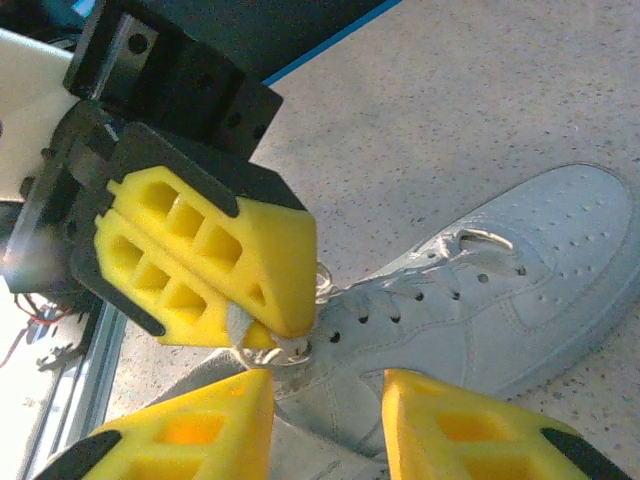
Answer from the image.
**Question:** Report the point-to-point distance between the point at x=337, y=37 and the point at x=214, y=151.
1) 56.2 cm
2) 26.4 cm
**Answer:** 1

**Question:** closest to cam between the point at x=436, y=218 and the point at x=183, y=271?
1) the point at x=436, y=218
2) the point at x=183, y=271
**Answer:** 2

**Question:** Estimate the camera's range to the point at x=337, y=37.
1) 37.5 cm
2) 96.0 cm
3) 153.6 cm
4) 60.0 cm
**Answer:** 4

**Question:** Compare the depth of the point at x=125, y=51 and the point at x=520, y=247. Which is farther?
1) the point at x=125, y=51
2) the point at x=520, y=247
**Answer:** 2

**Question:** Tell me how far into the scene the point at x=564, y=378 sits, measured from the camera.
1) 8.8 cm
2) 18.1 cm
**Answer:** 2

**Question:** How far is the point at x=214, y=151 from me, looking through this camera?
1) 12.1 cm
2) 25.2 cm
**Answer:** 1

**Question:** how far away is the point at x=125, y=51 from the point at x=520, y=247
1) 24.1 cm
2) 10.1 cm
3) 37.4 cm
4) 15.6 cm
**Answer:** 4

